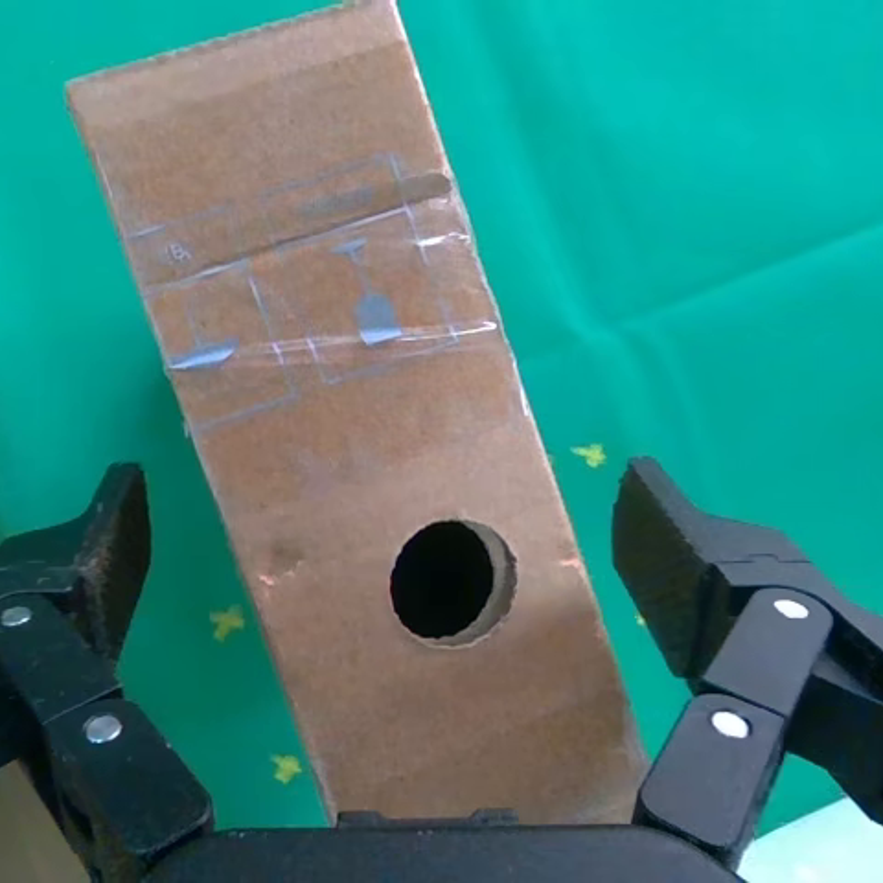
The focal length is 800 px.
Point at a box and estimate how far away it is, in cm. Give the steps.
Pixel: (260, 137)
Endpoints: (215, 496), (522, 392)
Apparent size = sqrt((522 - 215)**2 + (496 - 392)**2) = 324 px
Physical size ~ 5.4 cm
Distance = focal length * physical size / apparent size = 800 * 5.4 / 324 = 13.3 cm
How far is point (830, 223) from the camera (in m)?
0.381
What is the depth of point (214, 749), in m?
0.367
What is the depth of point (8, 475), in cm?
34.0
